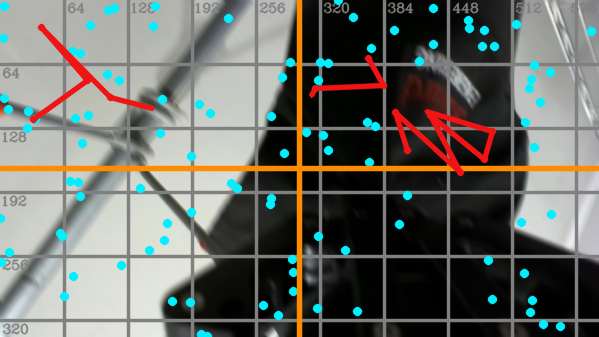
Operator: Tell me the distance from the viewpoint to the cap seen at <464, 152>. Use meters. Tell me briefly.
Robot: Measured from the camera, the cap seen at <464, 152> is 0.170 meters away.
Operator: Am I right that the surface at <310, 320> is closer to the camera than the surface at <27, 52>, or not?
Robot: Yes.
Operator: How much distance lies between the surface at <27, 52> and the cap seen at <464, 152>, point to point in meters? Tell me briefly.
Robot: Straight-line distance, the surface at <27, 52> to the cap seen at <464, 152>: 0.588 meters.
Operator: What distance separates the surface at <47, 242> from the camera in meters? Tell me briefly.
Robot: In this image, the depth of the surface at <47, 242> is roughly 0.404 meters.
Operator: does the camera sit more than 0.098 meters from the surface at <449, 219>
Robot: Yes.
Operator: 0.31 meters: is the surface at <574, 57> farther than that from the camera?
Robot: Yes.
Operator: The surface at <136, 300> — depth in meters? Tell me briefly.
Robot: The surface at <136, 300> lies at roughly 0.574 meters from the camera.
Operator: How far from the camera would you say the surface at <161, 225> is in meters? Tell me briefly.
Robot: In camera coordinates, the surface at <161, 225> has a depth of 0.584 meters.
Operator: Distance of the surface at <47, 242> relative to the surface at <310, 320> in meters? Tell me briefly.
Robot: Taking depth into account, the surface at <310, 320> and the surface at <47, 242> are 0.433 meters apart.
